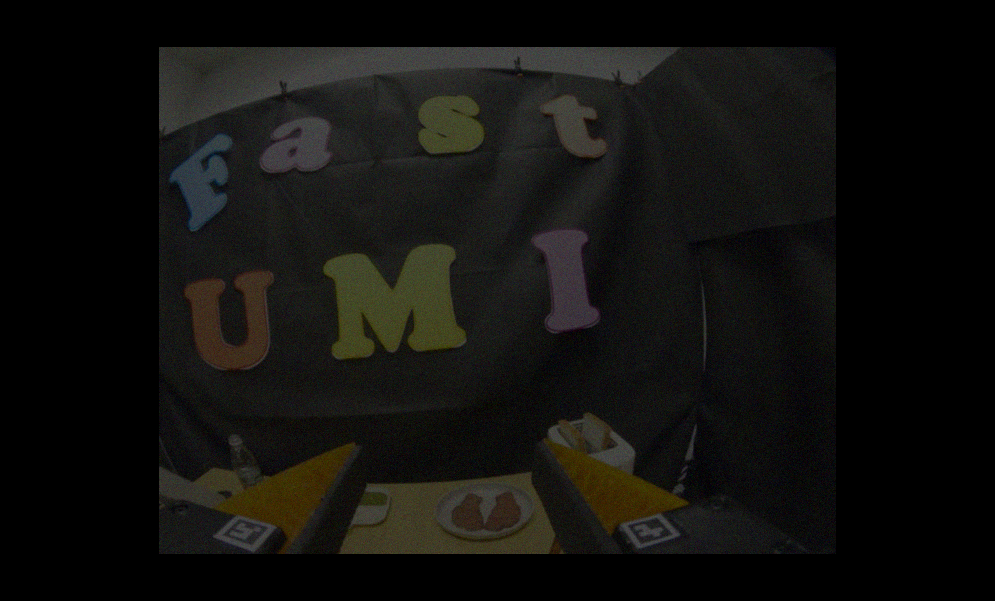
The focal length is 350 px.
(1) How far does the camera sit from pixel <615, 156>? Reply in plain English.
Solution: The camera is 93.9 cm from pixel <615, 156>.
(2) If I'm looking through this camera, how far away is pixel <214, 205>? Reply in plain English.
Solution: Approximately 70.7 cm.
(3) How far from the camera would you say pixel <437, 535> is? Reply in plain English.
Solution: The camera is 48.8 cm from pixel <437, 535>.
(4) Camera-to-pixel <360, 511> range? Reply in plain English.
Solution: It's roughly 54.0 cm from the lens.
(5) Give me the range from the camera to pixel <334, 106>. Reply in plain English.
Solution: 82.2 cm, roughly.
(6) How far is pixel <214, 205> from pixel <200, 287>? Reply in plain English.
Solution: It comes to 28.8 cm.
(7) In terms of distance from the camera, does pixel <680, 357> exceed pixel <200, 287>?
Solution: Yep
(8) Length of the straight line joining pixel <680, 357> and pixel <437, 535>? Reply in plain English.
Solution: Around 85.2 cm.
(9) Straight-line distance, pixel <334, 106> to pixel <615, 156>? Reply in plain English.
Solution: I get 90.9 cm.
